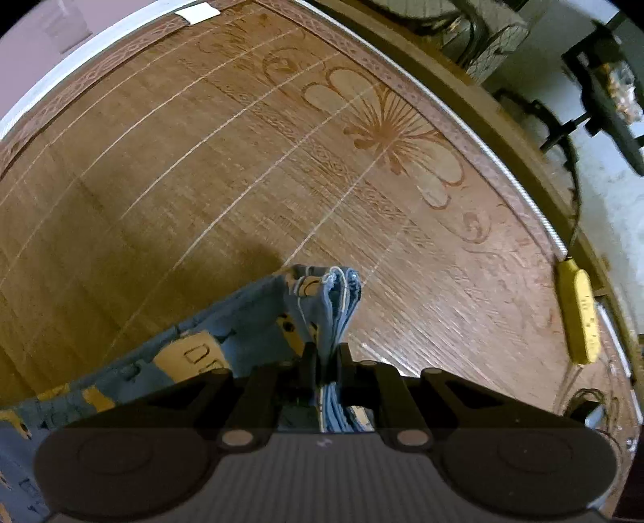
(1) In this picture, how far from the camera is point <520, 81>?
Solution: Close to 94.0 centimetres.
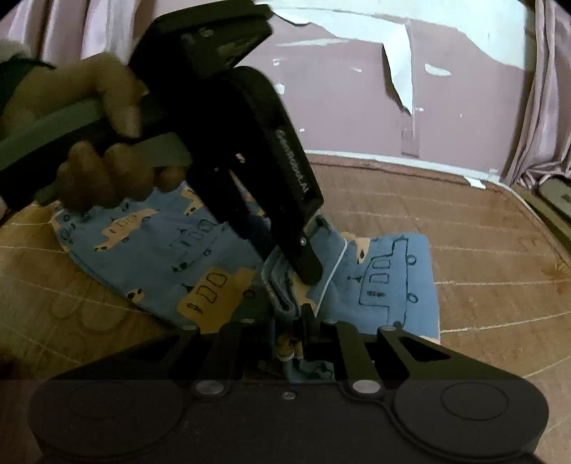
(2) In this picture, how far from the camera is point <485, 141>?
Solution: Close to 47.5 centimetres.
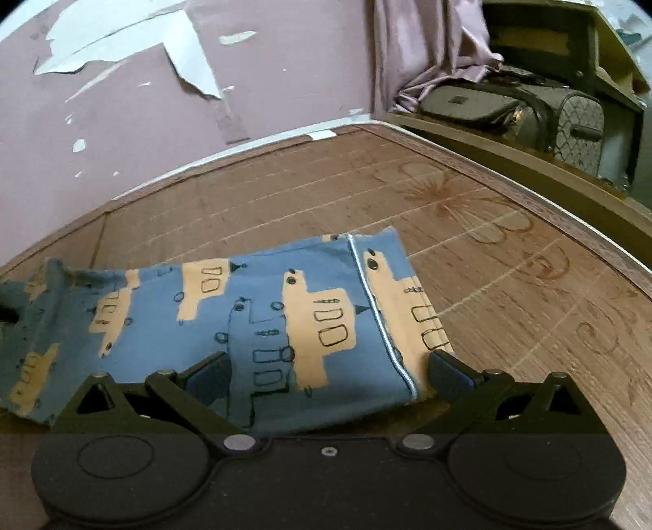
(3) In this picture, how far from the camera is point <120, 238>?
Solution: Close to 33.3 centimetres.
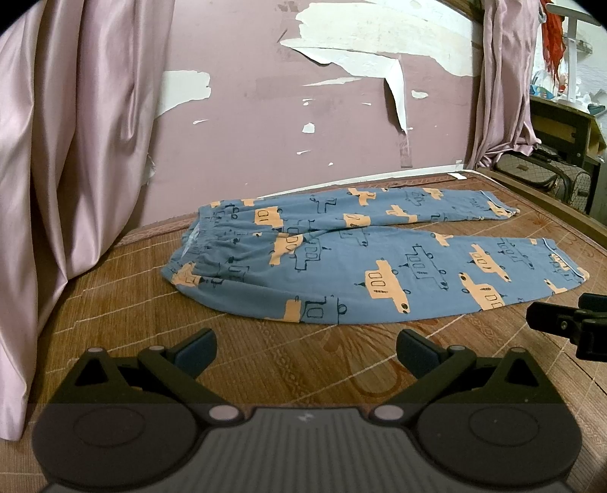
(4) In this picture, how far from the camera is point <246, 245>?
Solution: Close to 36.2 centimetres.
